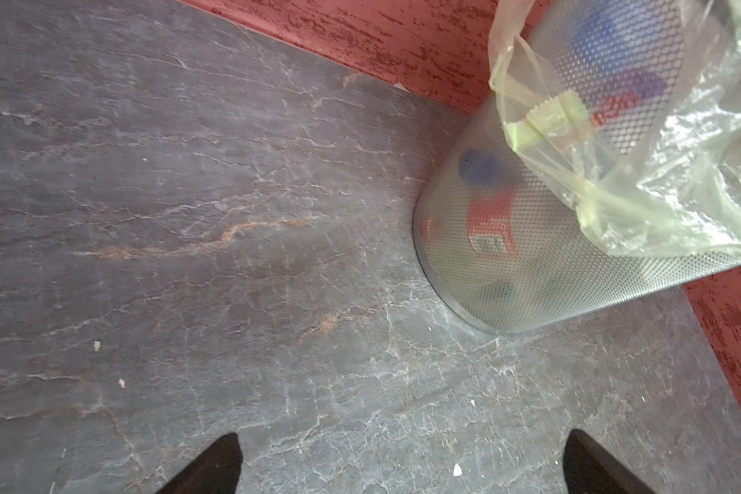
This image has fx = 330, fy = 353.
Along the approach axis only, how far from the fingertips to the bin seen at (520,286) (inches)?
7.6
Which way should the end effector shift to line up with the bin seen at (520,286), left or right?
right
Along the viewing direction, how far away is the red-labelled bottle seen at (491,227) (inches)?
11.3
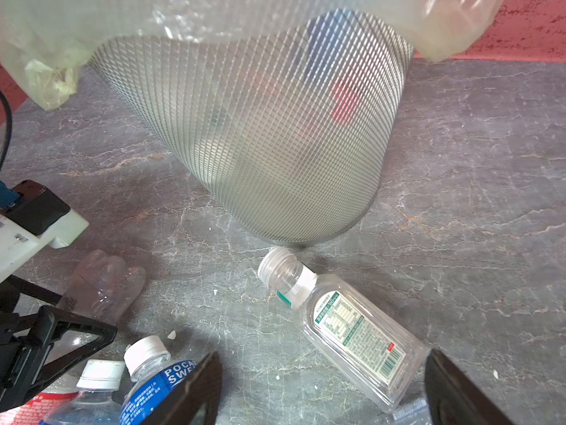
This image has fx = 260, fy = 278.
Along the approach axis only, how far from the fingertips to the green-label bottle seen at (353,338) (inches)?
3.2
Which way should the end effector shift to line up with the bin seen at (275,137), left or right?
left
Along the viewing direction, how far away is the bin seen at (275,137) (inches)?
6.0
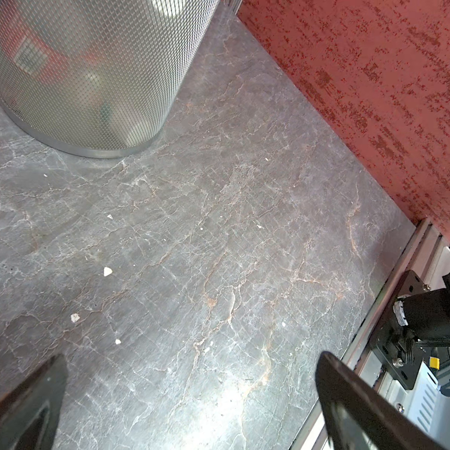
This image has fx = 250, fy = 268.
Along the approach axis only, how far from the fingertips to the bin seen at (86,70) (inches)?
7.6
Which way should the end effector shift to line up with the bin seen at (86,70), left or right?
left
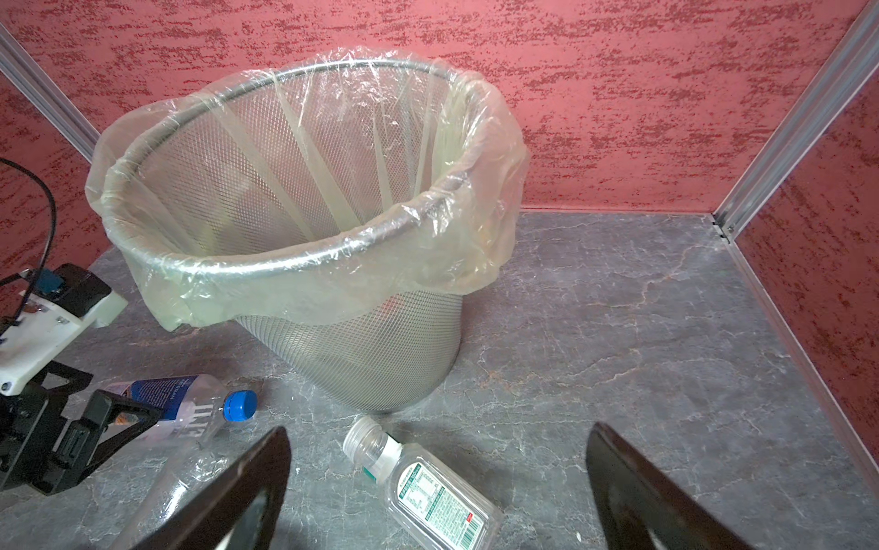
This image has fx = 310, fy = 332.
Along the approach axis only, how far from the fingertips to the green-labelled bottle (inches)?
3.7
